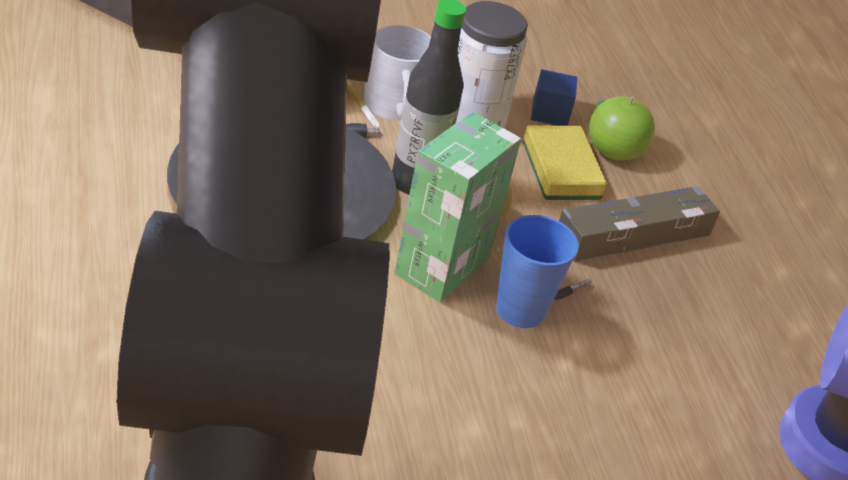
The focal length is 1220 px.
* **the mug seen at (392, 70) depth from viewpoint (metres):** 1.43
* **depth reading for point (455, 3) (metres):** 1.26
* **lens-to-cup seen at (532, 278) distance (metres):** 1.19
